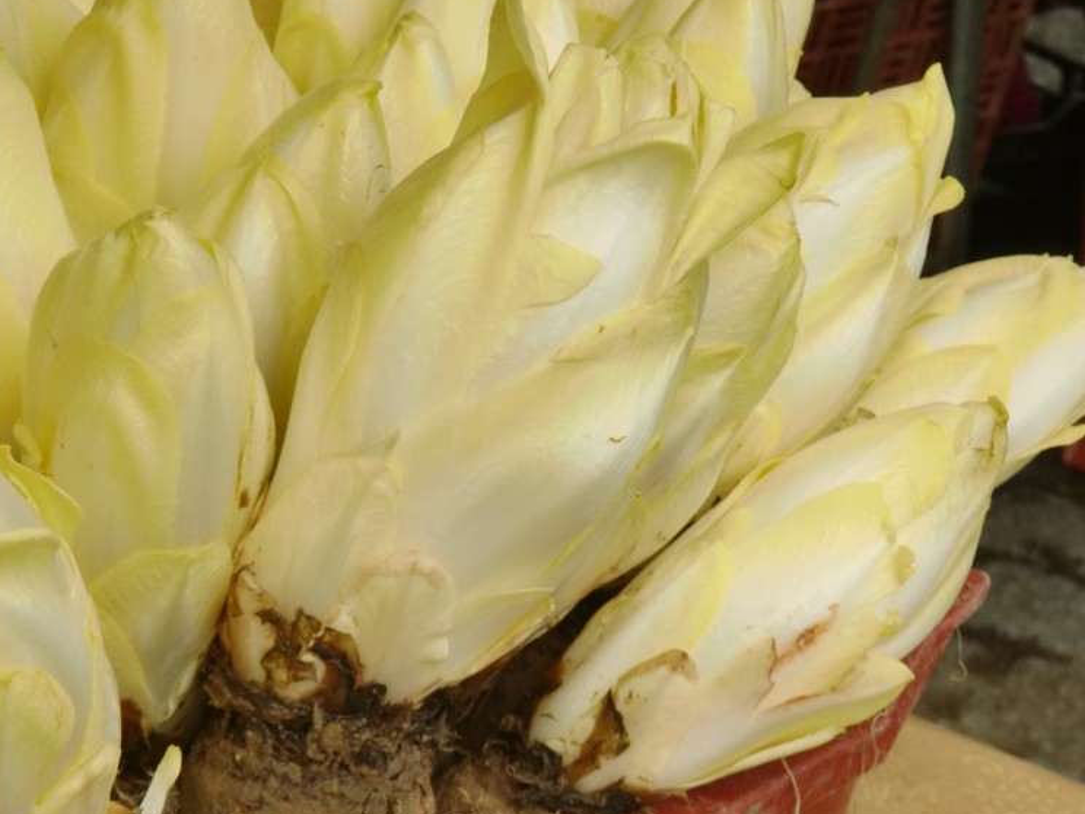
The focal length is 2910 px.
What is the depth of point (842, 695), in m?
0.655
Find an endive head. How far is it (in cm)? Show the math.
Location: (479, 398)
Endpoints: (317, 692), (598, 53)
Size in the image = √((598 - 317)² + (692 - 53)²) = 698 px
Physical size ≈ 13.9 cm
Distance from the camera = focal length × physical size / size in the image = 2910 × 13.9 / 698 = 57.9 cm
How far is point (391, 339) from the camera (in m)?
0.578
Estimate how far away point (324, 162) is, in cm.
62.0
